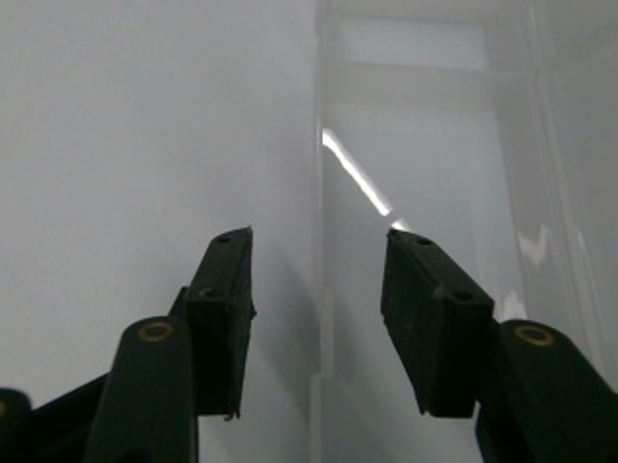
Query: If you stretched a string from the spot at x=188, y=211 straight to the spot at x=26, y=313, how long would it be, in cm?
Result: 5.8 centimetres
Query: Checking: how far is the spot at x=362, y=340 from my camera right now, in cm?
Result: 12.8 centimetres
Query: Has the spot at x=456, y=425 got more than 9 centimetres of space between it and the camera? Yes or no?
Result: yes
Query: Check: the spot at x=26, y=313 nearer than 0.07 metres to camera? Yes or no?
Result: no
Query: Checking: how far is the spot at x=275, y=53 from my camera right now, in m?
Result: 0.159 metres
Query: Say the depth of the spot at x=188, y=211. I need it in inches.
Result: 5.3 inches
